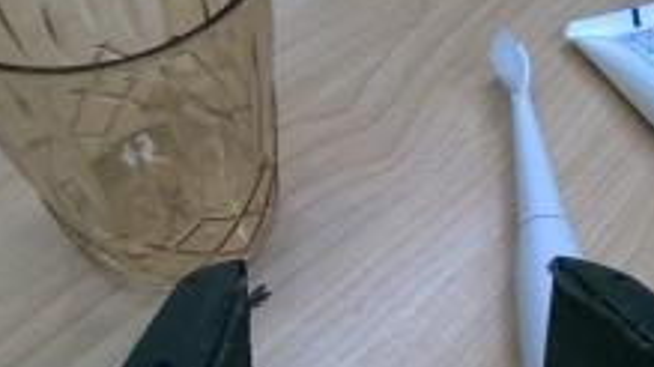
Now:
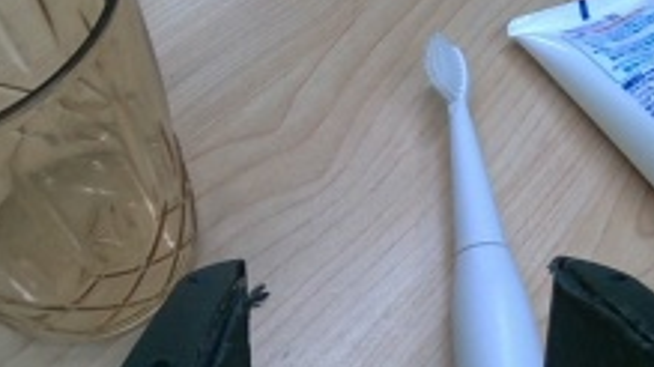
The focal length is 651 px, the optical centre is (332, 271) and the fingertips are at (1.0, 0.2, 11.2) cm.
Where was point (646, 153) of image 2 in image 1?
out of view
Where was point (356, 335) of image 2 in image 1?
[423, 297]
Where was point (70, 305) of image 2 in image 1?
[170, 246]
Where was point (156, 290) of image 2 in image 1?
[242, 244]
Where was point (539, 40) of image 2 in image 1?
[595, 42]
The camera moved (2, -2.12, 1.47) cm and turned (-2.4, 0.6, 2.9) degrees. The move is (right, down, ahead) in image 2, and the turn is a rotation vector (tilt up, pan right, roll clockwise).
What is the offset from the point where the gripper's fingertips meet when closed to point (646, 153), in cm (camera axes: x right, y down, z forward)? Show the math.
In image 1: out of view, so can't triangulate
Depth by eye: about 20.7 cm
Right of the camera = (x - centre x) * depth / focal length = (646 - 332) * 20.7 / 651 = 10.0 cm
Down from the camera = (y - centre y) * depth / focal length = (153 - 271) * 20.7 / 651 = -3.8 cm
From the fingertips = (right, down, depth) - fingertips = (10.0, -3.8, 20.7) - (1.0, 0.2, 11.2) = (9.0, -4.0, 9.5) cm
Would the fingertips close on that exact spot? no
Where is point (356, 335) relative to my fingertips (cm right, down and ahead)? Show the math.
In image 1: (423, 297)
Lens distortion: small
Corrected for the turn = (423, 297) rotated by (2.4, -0.6, -2.9) degrees = (417, 265)
Disparity in y = 265 - 335 = -70 px
Pixels from centre = 265 - 271 = -6 px
Depth = (focal length * move down - pixels from centre * move ahead) / disparity = (651 * (-2.12) - (-6) * 1.47) / (-70) = (-1380.12 - (-8.82)) / (-70) = -1371.3 / (-70) = 19.6 cm
Right of the camera = (x - centre x) * depth / focal length = (356 - 332) * 19.6 / 651 = 0.7 cm
Down from the camera = (y - centre y) * depth / focal length = (335 - 271) * 19.6 / 651 = 1.9 cm
From the fingertips = (right, down, depth) - fingertips = (0.7, 1.9, 19.6) - (1.0, 0.2, 11.2) = (-0.3, 1.7, 8.4) cm
Would the fingertips close on that exact spot? no
